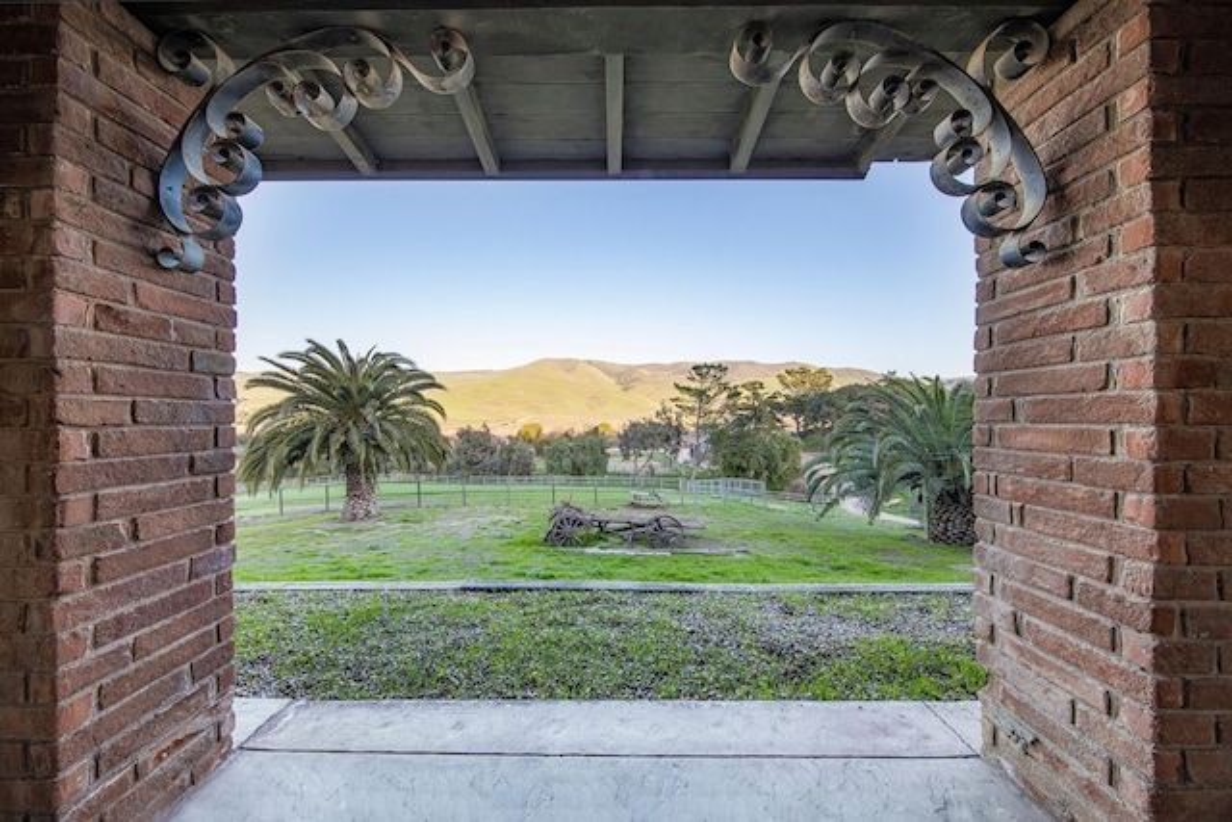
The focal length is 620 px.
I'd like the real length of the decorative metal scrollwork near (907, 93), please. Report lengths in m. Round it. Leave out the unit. 0.9
